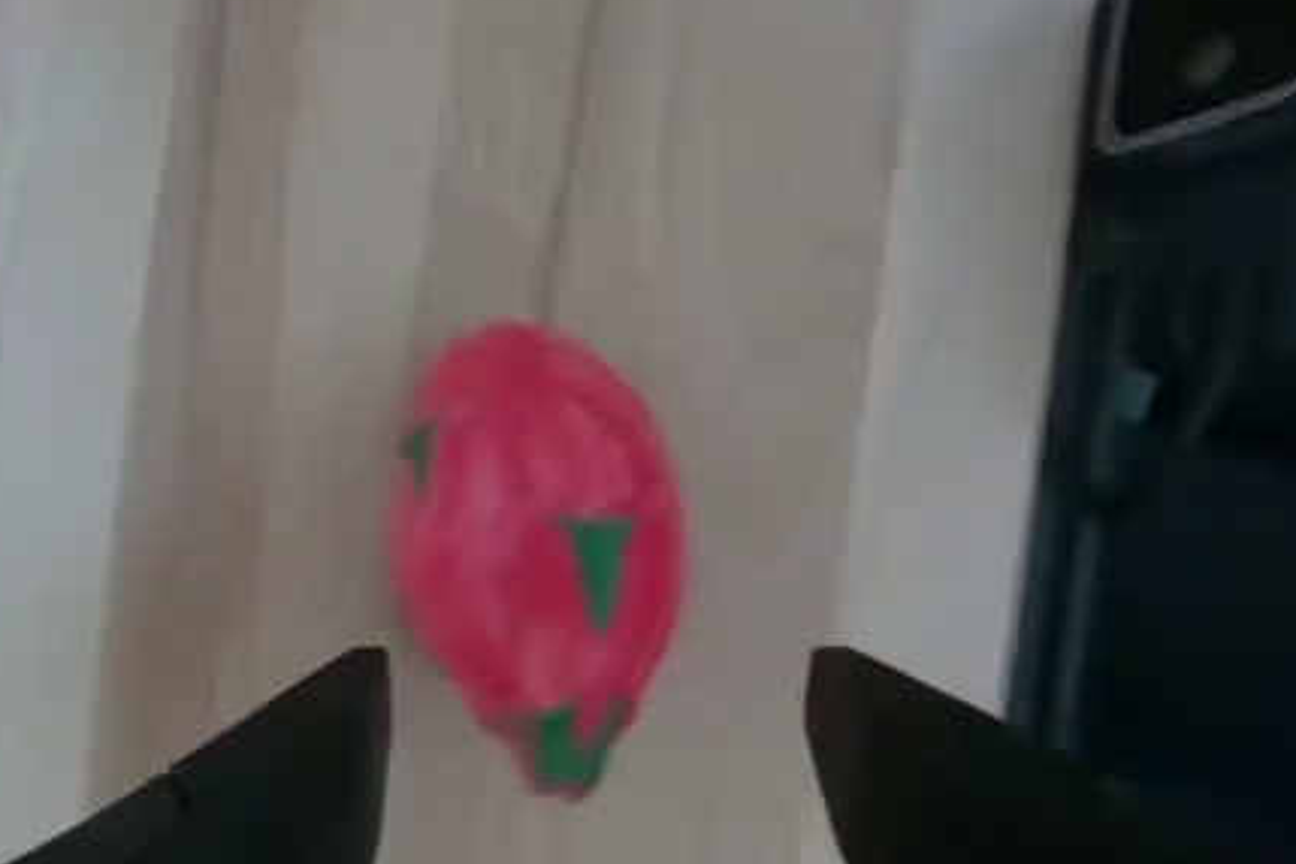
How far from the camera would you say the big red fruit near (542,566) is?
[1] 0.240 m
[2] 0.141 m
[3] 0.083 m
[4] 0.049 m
[2] 0.141 m
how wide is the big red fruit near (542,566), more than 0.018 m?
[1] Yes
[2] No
[1] Yes
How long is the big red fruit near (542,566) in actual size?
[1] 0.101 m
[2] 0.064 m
[2] 0.064 m
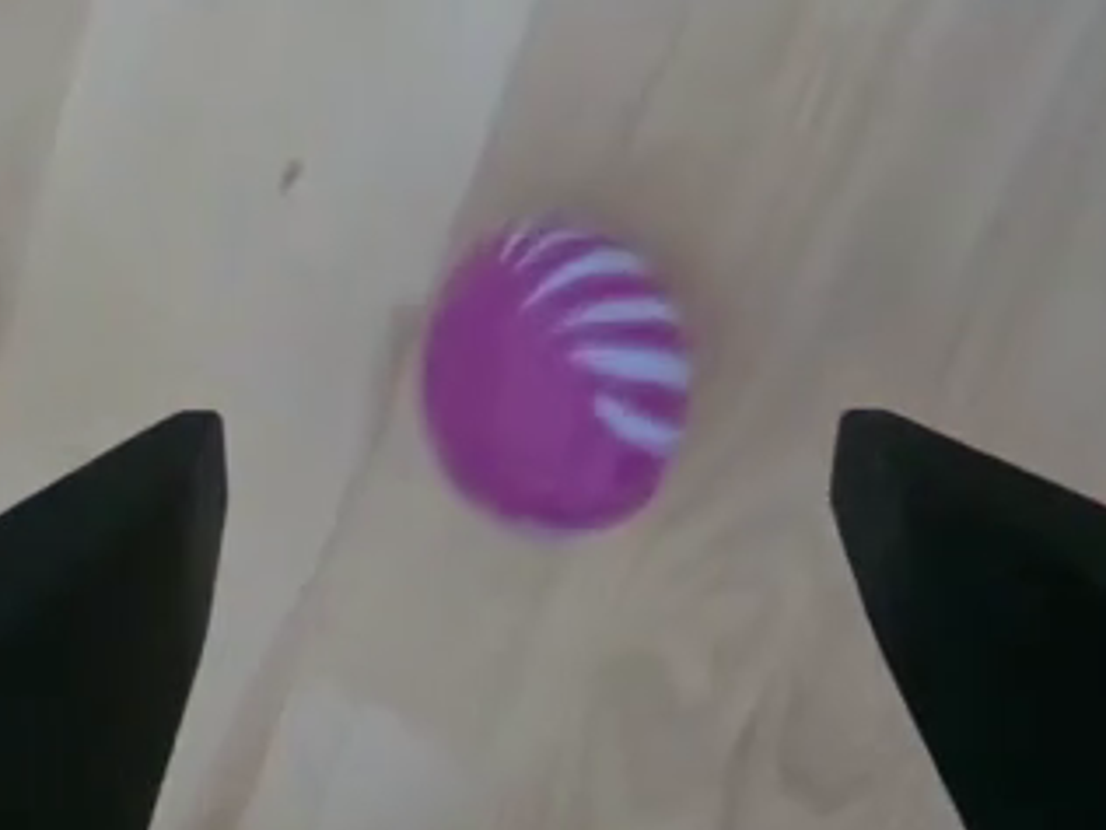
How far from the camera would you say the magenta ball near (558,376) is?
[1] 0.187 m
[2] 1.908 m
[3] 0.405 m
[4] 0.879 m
[1] 0.187 m
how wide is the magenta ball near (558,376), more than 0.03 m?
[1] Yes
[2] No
[1] Yes
